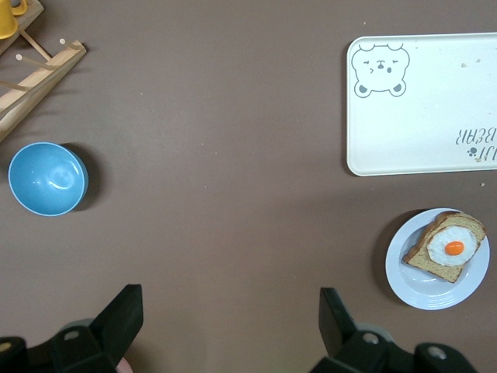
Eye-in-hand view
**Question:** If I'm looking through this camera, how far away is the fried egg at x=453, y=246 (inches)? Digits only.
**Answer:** 23.2

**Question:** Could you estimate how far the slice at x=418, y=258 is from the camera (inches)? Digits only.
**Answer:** 23.6

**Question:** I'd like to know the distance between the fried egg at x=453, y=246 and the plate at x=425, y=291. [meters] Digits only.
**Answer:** 0.117

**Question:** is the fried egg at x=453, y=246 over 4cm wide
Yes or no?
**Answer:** yes

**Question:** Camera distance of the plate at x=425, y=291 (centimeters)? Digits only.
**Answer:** 63.4

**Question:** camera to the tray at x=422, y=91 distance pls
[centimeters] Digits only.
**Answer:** 59.4

